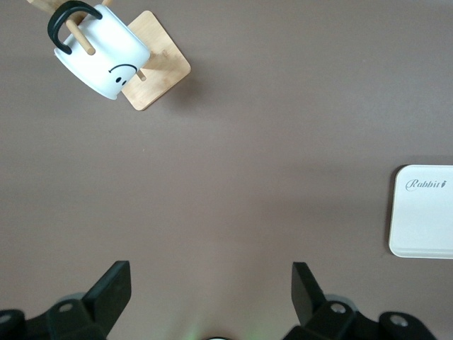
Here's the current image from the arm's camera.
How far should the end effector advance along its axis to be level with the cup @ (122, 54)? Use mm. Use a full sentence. The remaining forward travel before the fingers are even with the cup @ (122, 54) is 207 mm.
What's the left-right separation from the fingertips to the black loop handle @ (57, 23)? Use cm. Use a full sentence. To line the gripper up with the black loop handle @ (57, 23), it needs to move 18.4 cm to the left.
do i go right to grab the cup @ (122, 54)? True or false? False.
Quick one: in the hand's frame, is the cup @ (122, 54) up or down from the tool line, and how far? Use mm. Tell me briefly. You'd move 198 mm up.
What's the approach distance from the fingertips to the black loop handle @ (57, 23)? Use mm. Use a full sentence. Counting only the direction the gripper points, the black loop handle @ (57, 23) is ahead of the jaw tips by 163 mm.
